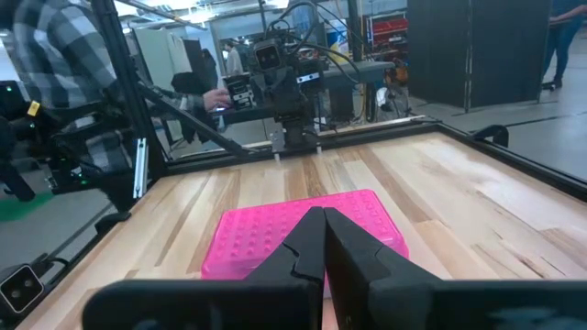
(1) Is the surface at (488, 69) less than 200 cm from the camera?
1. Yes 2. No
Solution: 2. No
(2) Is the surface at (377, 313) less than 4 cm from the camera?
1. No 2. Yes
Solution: 1. No
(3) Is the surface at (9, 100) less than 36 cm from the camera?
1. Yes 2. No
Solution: 2. No
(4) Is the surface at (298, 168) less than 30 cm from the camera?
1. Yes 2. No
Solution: 2. No
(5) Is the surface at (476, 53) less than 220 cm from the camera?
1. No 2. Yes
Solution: 1. No
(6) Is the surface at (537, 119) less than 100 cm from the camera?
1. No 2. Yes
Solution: 1. No
